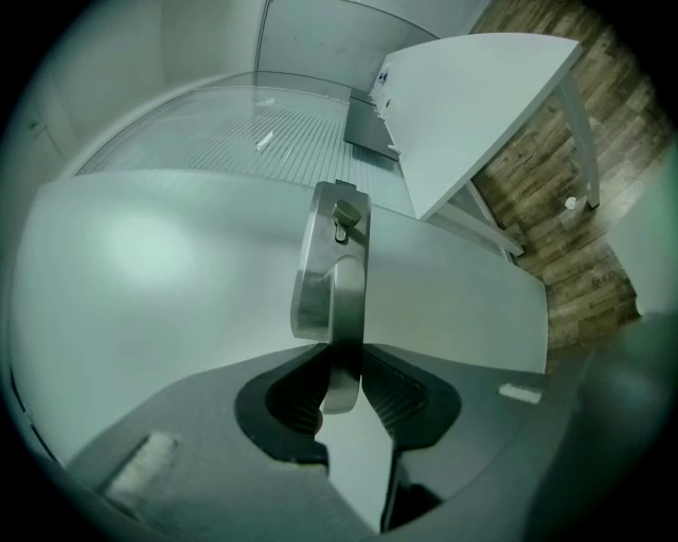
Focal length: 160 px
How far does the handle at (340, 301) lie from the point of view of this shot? Roughly 10.0 cm
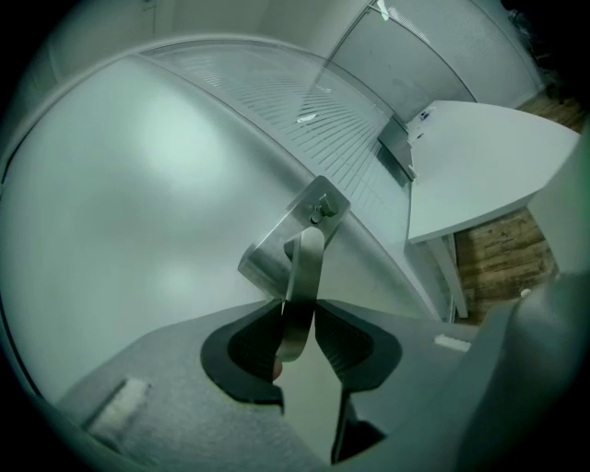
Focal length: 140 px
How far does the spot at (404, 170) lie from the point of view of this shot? Roughly 43.6 cm
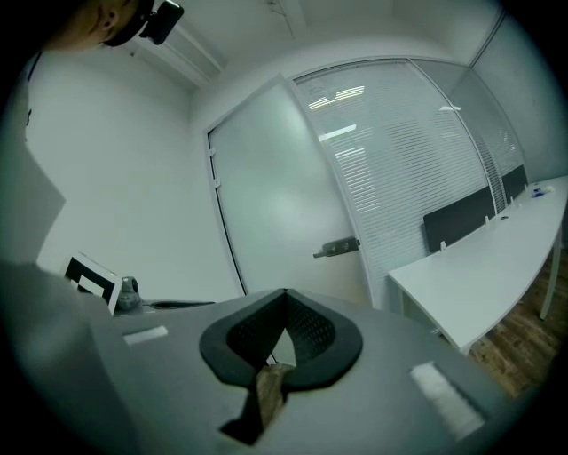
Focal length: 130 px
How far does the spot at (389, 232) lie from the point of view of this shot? Roughly 65.1 cm
